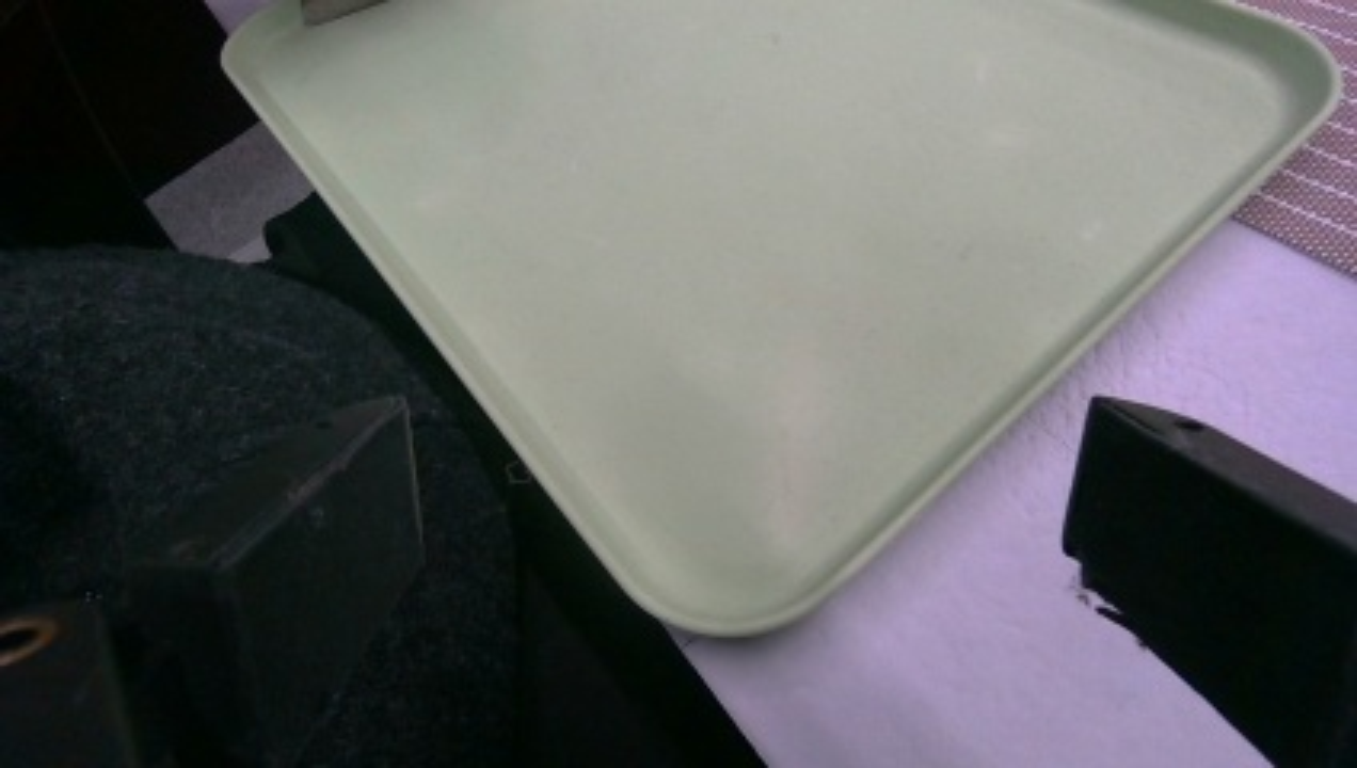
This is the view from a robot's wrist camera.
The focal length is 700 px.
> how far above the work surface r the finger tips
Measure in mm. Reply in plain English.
The drop is 74 mm.
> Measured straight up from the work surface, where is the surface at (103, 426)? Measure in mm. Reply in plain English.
It's 27 mm up.
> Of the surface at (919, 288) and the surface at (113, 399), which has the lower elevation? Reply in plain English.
It's the surface at (919, 288).
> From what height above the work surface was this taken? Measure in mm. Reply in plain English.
It's 176 mm up.
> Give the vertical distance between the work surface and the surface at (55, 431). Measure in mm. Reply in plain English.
It's 26 mm up.
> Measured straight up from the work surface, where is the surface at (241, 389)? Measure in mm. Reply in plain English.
It's 17 mm up.
